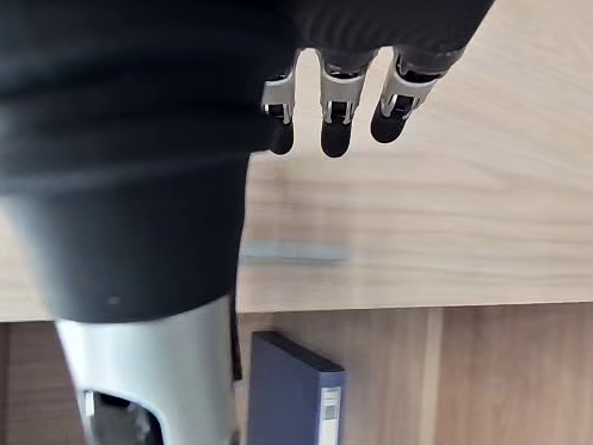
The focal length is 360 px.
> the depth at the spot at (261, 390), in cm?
54.2 cm.
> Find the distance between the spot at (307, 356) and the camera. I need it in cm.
48.0 cm.
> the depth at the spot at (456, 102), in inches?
11.9 in.
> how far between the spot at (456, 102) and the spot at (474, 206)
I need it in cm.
8.6 cm.
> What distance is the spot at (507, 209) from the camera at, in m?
0.318 m.
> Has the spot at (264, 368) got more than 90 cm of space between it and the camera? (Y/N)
N.
